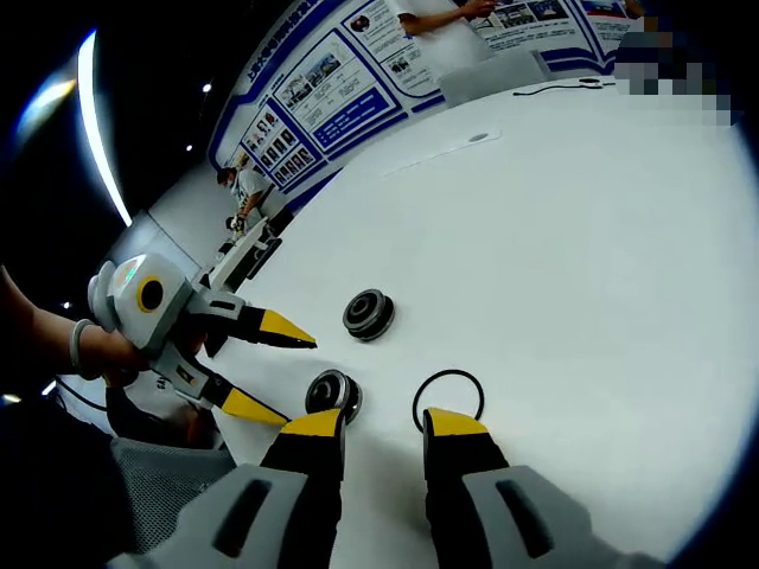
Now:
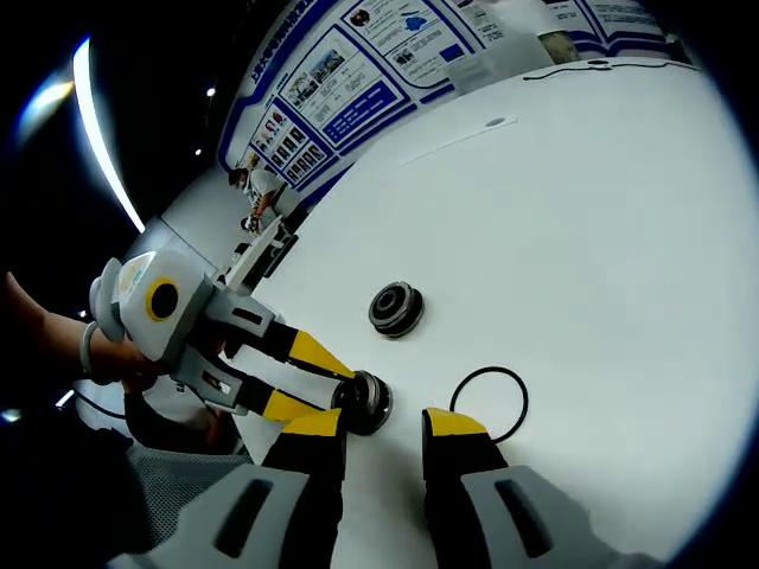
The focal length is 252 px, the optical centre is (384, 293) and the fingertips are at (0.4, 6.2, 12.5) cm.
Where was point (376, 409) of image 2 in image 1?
[345, 406]
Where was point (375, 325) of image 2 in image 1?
[348, 328]
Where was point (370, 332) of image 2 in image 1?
[344, 335]
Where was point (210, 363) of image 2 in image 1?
[185, 360]
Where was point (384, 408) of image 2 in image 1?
[353, 405]
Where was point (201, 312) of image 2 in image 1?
[182, 309]
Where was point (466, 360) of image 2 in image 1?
[430, 363]
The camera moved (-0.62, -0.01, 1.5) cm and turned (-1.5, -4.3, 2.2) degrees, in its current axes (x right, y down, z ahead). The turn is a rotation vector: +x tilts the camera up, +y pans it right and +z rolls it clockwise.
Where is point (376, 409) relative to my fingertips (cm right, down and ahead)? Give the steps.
In image 1: (345, 406)
Lens distortion: small
Corrected for the turn = (345, 406) rotated by (1.5, 4.3, -2.2) degrees = (369, 398)
Disparity in y = 398 - 409 = -11 px
Pixels from centre = 398 - 293 = 105 px
Depth = (focal length * move down - pixels from centre * move ahead) / disparity = (252 * (-0.01) - 105 * 1.5) / (-11) = (-2.52 - 157.5) / (-11) = -160.02 / (-11) = 14.5 cm
Right of the camera ≈ -0.5 cm
Down from the camera ≈ 7.2 cm
Offset = (right, down, depth) - fingertips = (-0.5, 7.2, 14.5) - (0.4, 6.2, 12.5) = (-0.9, 1.0, 2.0) cm
Between the fingers? no
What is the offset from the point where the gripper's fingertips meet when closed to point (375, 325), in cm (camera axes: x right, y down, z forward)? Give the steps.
In image 1: (348, 328)
Lens distortion: small
Corrected for the turn = (348, 328) rotated by (1.5, 4.3, -2.2) degrees = (368, 322)
Disparity in x = 368 - 375 = -7 px, too small to triangulate
Depth by eye ≈ 18.8 cm
Right of the camera = (x - centre x) * depth / focal length = (375 - 384) * 18.8 / 252 = -0.7 cm
Down from the camera = (y - centre y) * depth / focal length = (325 - 293) * 18.8 / 252 = 2.4 cm
Offset = (right, down, depth) - fingertips = (-0.7, 2.4, 18.8) - (0.4, 6.2, 12.5) = (-1.1, -3.8, 6.3) cm
Between the fingers? no
